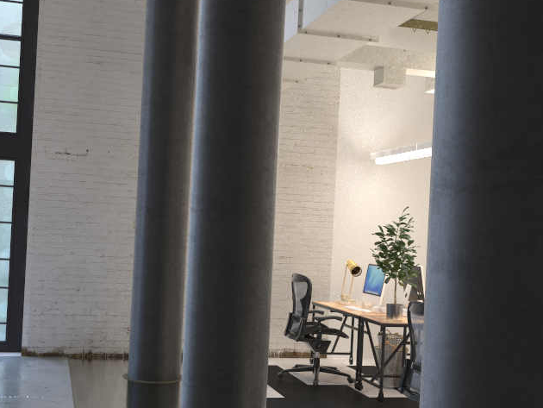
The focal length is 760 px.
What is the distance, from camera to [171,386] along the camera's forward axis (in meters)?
7.19

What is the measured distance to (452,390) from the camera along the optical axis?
161 centimetres

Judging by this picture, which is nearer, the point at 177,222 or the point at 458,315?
the point at 458,315

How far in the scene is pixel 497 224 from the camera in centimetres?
156

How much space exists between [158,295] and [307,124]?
3120mm

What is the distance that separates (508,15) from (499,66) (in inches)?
4.1

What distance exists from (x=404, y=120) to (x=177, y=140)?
3465 mm

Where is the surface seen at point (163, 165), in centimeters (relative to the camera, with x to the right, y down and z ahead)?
(-106, -38, 745)

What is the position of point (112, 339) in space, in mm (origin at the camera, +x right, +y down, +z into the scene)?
(-1825, 1552, 8659)

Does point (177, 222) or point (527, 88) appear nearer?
point (527, 88)

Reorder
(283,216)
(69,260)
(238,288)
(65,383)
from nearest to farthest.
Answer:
(238,288) → (65,383) → (69,260) → (283,216)

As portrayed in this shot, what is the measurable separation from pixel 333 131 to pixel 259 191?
5080 mm

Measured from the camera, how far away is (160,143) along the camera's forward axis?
745cm

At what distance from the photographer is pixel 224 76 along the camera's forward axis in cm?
450

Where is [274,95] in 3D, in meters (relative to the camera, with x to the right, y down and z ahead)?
(0.02, -0.65, 4.61)

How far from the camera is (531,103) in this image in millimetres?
1535

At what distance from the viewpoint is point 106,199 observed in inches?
342

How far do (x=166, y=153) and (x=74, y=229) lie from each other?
1.82 meters

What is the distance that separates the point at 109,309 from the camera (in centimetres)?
866

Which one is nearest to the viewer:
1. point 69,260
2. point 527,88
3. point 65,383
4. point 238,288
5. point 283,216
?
point 527,88

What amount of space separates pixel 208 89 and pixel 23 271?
4995 millimetres

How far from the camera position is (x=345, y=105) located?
9522 millimetres
